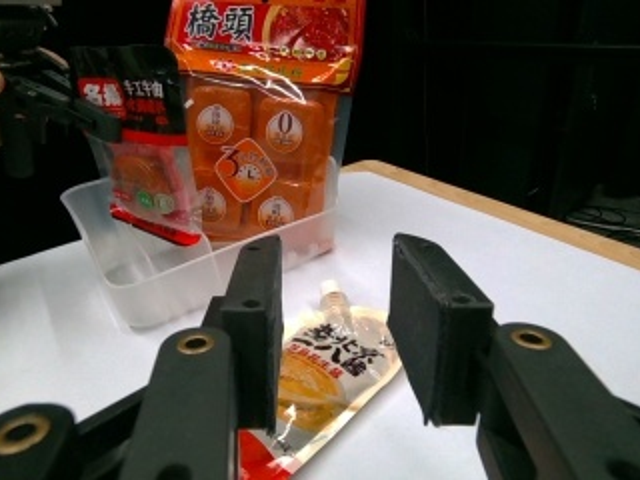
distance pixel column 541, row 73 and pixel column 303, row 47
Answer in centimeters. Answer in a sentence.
It comes to 127.9 centimetres.
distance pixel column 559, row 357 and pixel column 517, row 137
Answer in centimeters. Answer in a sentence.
It comes to 164.0 centimetres.
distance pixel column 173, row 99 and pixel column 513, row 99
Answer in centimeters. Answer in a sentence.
It comes to 143.8 centimetres.
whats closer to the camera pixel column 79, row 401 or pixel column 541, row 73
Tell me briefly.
Looks like pixel column 79, row 401.
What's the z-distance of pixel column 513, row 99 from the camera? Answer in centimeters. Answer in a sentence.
The depth is 147.7 centimetres.
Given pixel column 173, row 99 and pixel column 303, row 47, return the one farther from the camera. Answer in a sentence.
Pixel column 303, row 47 lies farther out.
